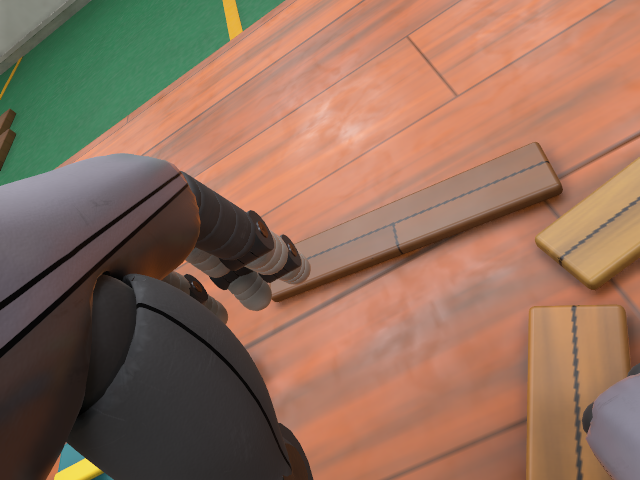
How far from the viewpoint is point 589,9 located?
42.0 cm

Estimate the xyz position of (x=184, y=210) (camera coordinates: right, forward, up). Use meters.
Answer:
(-0.031, 0.110, 0.007)

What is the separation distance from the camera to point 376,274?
379 millimetres

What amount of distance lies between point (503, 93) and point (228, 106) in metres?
0.389

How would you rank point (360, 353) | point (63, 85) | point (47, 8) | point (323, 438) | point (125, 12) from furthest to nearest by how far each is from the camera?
point (47, 8)
point (125, 12)
point (63, 85)
point (360, 353)
point (323, 438)

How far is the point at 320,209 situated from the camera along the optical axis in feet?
1.496

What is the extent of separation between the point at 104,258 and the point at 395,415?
10.60 inches

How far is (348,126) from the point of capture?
506 millimetres

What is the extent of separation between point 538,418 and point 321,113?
1.279ft

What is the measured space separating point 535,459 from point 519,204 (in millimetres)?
167

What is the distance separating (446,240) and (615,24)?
23.0 centimetres

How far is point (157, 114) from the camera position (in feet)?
2.602

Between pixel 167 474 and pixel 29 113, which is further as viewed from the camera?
pixel 29 113

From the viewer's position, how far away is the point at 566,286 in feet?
0.980

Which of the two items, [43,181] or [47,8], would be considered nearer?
[43,181]

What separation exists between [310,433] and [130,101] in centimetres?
358.4

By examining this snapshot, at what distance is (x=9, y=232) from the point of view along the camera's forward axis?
62 mm

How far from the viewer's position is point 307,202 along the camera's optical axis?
1.547 feet

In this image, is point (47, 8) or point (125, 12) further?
point (47, 8)

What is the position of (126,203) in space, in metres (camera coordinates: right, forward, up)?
(-0.036, 0.090, 0.007)

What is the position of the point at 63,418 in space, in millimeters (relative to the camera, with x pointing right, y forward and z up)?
(-32, 61, -22)

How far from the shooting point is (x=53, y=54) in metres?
5.785

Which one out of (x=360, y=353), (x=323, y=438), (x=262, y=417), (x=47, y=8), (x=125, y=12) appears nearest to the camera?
(x=262, y=417)
